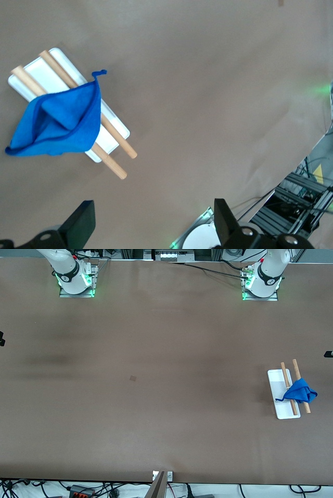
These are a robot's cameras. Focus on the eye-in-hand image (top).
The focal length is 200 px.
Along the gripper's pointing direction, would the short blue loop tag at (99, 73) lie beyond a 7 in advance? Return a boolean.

true

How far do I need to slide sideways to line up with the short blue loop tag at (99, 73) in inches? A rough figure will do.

5 left

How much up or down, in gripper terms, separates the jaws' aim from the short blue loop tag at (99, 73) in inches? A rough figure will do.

6 up

